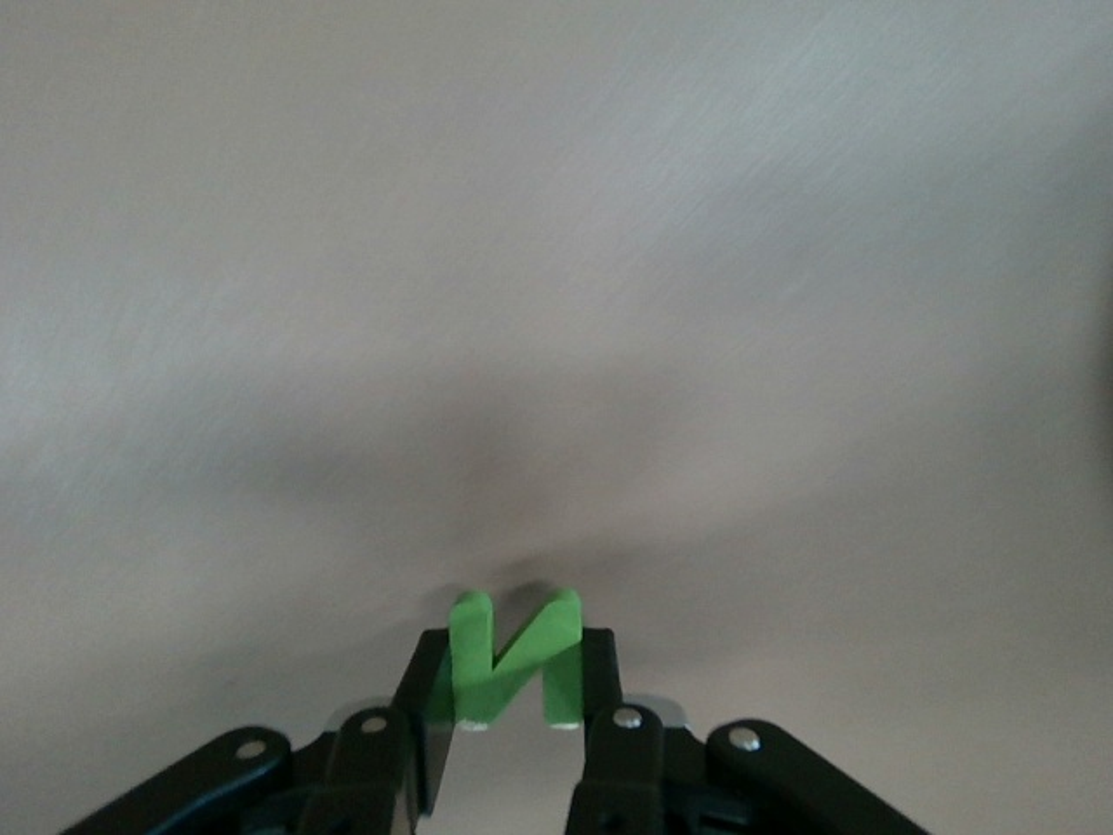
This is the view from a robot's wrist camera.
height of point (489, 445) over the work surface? 0.0 centimeters
